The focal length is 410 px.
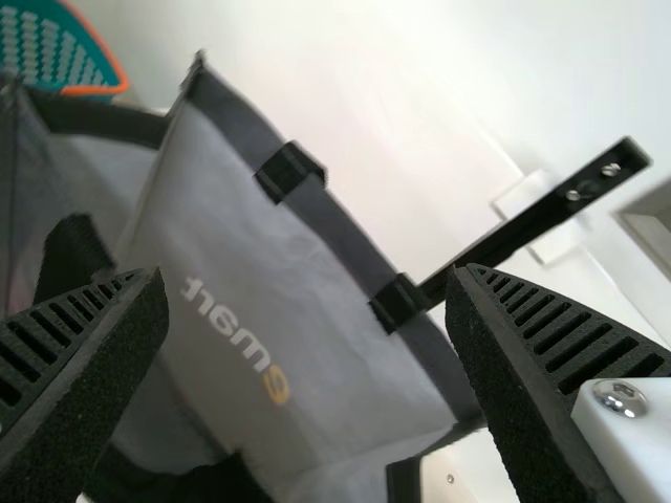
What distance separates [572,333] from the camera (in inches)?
3.16

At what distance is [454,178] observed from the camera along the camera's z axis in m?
0.576

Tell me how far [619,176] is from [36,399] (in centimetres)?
53.8

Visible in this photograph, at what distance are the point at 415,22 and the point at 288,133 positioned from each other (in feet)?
0.895

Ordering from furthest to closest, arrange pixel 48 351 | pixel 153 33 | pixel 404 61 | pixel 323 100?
pixel 153 33 > pixel 323 100 > pixel 404 61 > pixel 48 351

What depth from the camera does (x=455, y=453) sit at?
2.305 ft

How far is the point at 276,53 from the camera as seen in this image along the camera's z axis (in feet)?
2.287

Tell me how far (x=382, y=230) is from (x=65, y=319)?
59.8 centimetres

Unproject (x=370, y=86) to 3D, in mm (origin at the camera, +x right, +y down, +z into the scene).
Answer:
(52, -246, 615)

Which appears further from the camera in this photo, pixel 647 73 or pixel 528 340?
pixel 647 73

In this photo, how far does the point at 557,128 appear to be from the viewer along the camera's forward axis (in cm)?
55.5

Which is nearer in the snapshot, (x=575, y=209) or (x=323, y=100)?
(x=575, y=209)

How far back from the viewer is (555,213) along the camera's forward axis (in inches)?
19.60

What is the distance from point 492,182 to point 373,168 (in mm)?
184

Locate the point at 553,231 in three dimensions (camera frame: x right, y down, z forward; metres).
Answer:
(0.269, -0.024, 0.508)

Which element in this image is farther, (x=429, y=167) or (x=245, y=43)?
(x=245, y=43)

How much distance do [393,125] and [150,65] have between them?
58.5 centimetres

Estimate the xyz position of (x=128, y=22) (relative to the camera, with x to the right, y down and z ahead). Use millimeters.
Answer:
(-442, -486, 866)

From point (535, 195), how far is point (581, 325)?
0.481 metres

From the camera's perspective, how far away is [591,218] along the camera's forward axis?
2.071ft

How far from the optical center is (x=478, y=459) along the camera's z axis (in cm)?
67.7

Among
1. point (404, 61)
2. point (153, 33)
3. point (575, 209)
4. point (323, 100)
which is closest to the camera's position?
point (575, 209)

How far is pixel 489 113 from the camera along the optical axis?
59.4 centimetres
